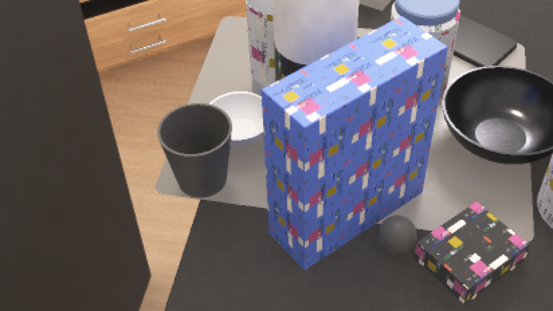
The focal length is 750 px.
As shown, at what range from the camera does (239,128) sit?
92.6cm

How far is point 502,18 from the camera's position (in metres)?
1.07

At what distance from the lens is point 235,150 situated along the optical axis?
2.970 ft

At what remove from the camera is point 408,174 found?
2.637ft

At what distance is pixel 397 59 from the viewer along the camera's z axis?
0.69 meters

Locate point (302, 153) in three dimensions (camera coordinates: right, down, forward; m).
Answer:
(0.023, -0.002, 0.656)

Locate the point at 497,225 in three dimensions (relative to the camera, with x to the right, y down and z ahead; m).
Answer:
(0.229, 0.073, 0.784)

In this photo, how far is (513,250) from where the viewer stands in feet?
2.50

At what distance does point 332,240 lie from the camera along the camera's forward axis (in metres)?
0.78

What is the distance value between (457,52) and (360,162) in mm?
355

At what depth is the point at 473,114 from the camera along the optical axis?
926 mm

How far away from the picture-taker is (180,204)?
81.09 inches

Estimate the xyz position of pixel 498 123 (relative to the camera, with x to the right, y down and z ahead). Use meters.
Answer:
(0.270, -0.038, 0.918)
